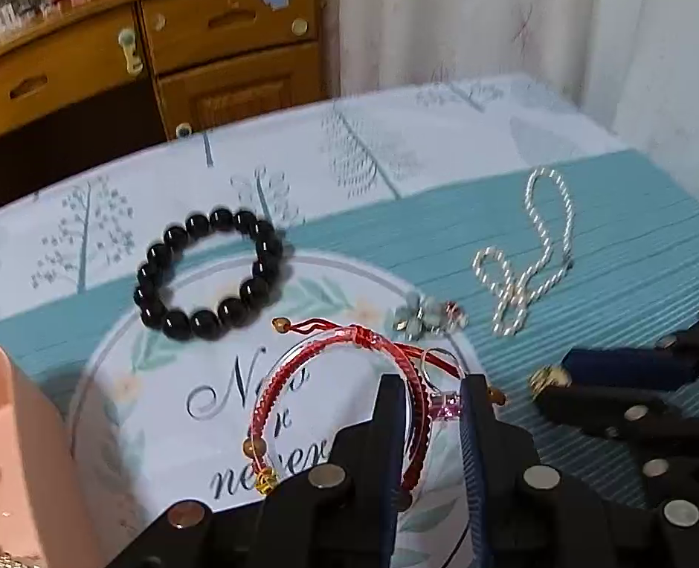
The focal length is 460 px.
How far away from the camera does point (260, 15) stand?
73.6 centimetres

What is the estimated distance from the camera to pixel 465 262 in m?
0.241

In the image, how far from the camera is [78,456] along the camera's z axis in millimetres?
178

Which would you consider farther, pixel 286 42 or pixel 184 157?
pixel 286 42

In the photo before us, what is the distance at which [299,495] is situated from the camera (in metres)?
0.074

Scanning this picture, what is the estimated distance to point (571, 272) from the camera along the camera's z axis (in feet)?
0.759

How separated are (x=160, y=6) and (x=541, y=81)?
2.150 ft

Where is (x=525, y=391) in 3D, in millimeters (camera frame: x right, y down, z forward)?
(76, 48, 187)

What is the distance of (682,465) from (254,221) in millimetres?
234

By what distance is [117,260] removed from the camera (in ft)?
0.855

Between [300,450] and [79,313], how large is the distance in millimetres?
157

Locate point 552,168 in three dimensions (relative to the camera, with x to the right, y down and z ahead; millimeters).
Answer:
(142, -83, 296)

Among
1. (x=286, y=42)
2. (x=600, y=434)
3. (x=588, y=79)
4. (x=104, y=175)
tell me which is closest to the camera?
(x=600, y=434)

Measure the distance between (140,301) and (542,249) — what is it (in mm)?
223

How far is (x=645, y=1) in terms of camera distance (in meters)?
0.247

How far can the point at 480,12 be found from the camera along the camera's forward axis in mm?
473

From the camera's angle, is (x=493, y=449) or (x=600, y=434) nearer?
(x=493, y=449)

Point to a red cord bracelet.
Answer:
[337,403]
